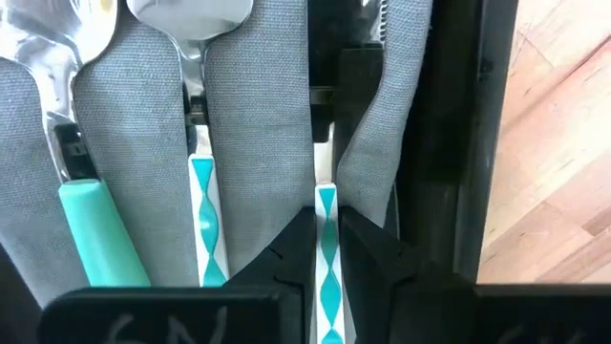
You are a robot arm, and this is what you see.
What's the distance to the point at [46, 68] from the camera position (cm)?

7.2 cm

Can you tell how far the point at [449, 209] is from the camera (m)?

0.102 m

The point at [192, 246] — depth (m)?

0.104 m

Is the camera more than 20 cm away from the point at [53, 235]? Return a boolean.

False

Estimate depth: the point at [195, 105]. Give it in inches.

3.3 in

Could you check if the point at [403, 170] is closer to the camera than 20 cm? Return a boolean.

True

